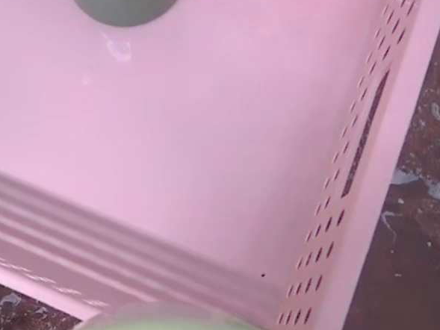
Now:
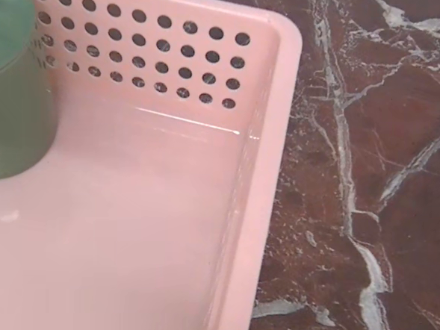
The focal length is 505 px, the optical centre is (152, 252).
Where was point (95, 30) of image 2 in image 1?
out of view
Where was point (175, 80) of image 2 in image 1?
out of view
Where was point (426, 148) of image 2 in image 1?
out of view
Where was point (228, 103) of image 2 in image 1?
out of view
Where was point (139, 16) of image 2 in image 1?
out of view
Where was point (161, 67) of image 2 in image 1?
out of view
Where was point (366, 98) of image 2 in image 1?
out of view
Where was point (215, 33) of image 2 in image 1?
out of view
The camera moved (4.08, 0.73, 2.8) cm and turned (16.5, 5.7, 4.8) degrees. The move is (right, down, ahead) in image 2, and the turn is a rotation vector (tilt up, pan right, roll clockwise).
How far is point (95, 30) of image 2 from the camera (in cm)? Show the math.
Match in image 1: out of view, so can't triangulate
Depth: about 30.2 cm
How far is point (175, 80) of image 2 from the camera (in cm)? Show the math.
Match in image 1: out of view, so can't triangulate
Depth: about 31.3 cm
